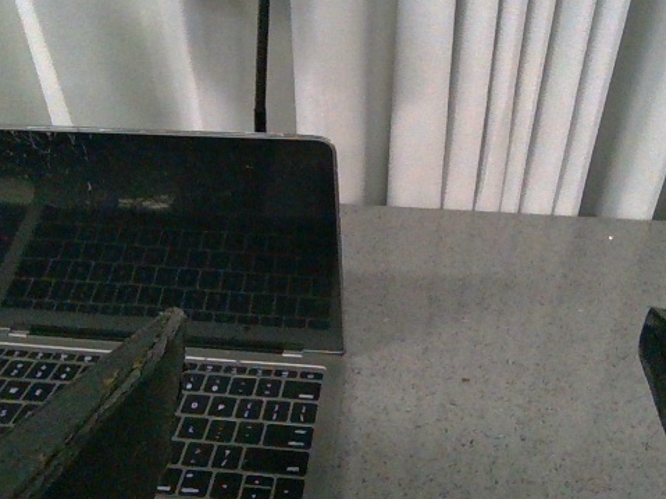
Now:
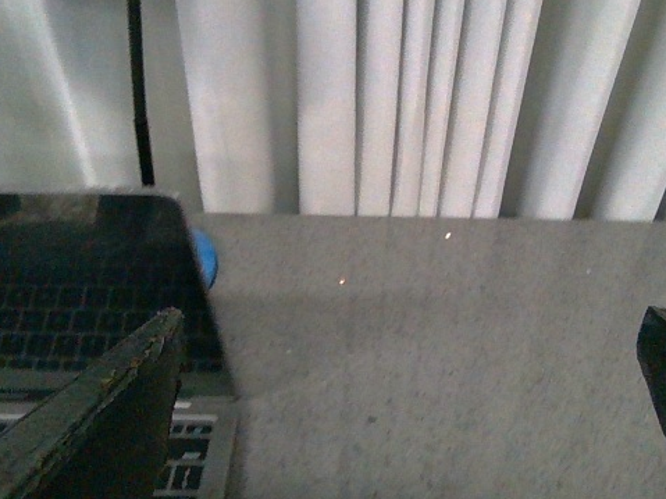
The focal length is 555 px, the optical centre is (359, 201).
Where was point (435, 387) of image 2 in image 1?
[524, 356]
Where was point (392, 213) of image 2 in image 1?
[476, 207]
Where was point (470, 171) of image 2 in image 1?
[553, 168]
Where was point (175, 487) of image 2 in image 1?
[294, 419]
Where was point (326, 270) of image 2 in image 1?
[416, 254]
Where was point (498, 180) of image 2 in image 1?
[580, 178]
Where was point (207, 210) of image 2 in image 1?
hidden
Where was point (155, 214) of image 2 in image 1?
[308, 163]
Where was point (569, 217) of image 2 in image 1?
[649, 217]
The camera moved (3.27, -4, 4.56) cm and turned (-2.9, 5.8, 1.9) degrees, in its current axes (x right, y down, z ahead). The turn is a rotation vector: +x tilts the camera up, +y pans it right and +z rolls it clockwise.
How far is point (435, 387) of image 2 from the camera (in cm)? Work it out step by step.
In image 1: (524, 356)
Lens distortion: small
Without the rotation = (524, 356) rotated by (2.9, -5.8, -1.9) degrees = (467, 318)
Disparity in y = 318 − 387 = -69 px
Pixels from centre = 318 − 201 = 117 px
Depth = (focal length × move down − pixels from centre × move ahead) ÷ disparity = (555 × (-4) − 117 × 4.56) ÷ (-69) = (-2220 − 533.52) ÷ (-69) = -2753.52 ÷ (-69) = 39.9 cm
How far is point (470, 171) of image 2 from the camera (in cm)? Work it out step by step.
In image 1: (553, 168)
Lens distortion: small
Without the rotation = (553, 168) rotated by (2.9, -5.8, -1.9) degrees = (491, 136)
Disparity in y = 136 − 171 = -35 px
Pixels from centre = 136 − 201 = -65 px
Depth = (focal length × move down − pixels from centre × move ahead) ÷ disparity = (555 × (-4) − (-65) × 4.56) ÷ (-35) = (-2220 − (-296.4)) ÷ (-35) = -1923.6 ÷ (-35) = 55.0 cm
